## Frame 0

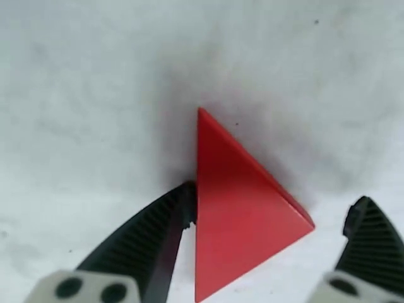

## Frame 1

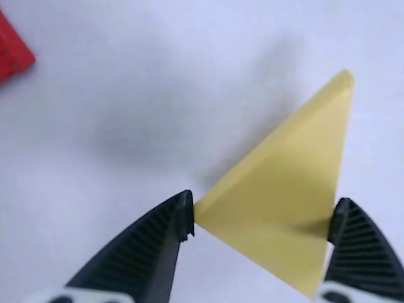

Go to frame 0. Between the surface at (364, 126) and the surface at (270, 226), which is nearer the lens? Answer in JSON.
{"value": "surface at (364, 126)"}
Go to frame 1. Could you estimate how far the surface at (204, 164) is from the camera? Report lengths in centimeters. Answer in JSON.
{"value_cm": 14.4}
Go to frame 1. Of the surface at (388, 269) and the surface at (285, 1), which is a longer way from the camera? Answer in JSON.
{"value": "surface at (285, 1)"}
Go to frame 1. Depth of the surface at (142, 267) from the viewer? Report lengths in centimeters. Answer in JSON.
{"value_cm": 8.9}
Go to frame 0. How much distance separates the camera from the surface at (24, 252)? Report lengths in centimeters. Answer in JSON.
{"value_cm": 12.3}
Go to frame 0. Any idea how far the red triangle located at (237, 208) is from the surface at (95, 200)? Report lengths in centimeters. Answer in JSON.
{"value_cm": 5.7}
